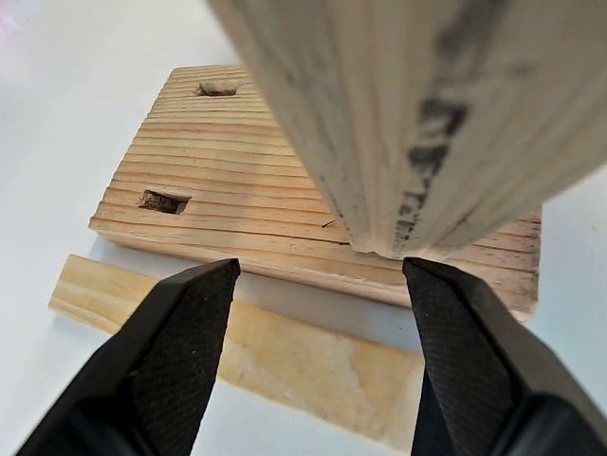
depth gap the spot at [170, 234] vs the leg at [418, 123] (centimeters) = 11.4
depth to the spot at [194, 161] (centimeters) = 17.2
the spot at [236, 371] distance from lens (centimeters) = 13.3
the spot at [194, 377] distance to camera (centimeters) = 7.1
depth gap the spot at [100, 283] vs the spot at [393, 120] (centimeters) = 13.0
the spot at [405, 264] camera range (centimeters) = 9.8
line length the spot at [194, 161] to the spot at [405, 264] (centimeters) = 13.8
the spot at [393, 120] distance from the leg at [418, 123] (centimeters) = 0.4
